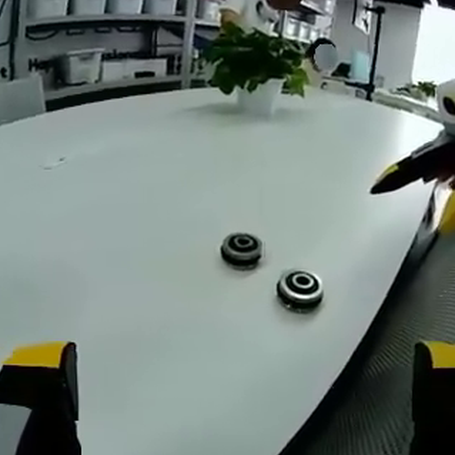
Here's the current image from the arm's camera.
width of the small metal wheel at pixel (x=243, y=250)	4.1cm.
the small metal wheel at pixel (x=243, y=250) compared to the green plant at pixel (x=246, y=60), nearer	The small metal wheel.
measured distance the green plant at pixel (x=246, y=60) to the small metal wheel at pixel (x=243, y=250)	74.2cm.
